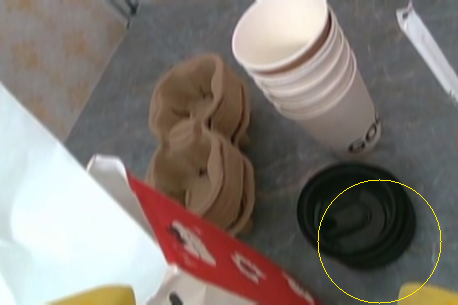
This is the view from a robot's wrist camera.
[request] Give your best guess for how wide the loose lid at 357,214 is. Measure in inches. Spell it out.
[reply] four inches
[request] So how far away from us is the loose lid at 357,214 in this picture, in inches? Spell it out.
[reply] eighteen inches
